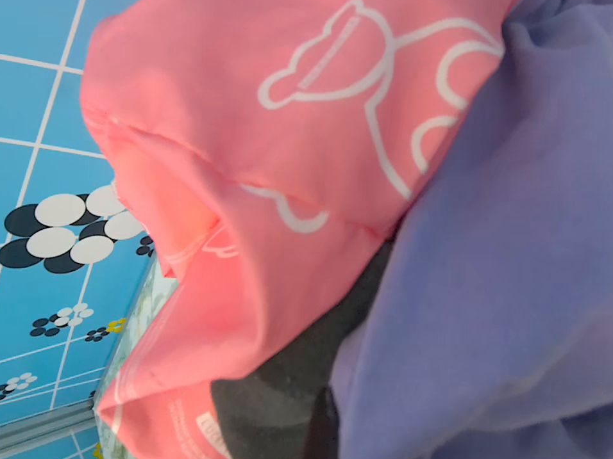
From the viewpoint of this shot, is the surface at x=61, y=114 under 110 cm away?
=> Yes.
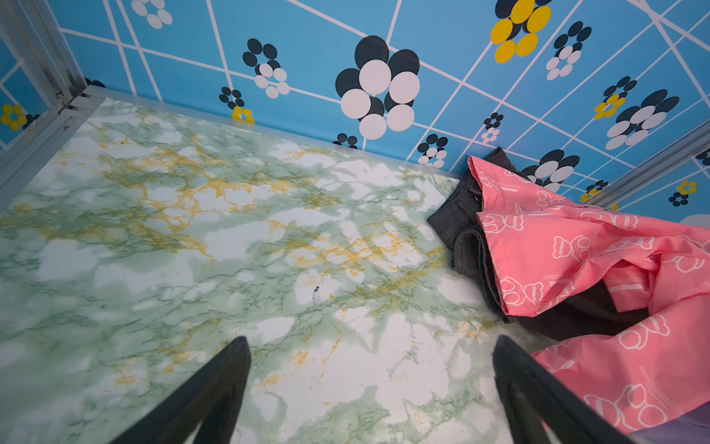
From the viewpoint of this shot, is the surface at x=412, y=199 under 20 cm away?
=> No.
